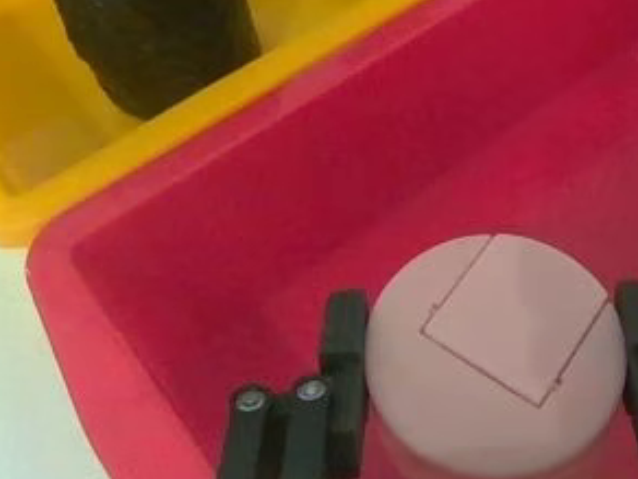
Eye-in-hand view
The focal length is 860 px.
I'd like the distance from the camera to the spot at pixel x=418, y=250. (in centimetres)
approximately 26.4 cm
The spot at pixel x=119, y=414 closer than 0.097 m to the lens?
no
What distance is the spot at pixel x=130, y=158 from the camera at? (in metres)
approximately 0.212 m
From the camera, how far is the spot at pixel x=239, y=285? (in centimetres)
approximately 24.7 cm
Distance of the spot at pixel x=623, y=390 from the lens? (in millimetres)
approximately 148 mm
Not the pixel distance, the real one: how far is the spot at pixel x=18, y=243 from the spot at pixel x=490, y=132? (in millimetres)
approximately 142 mm
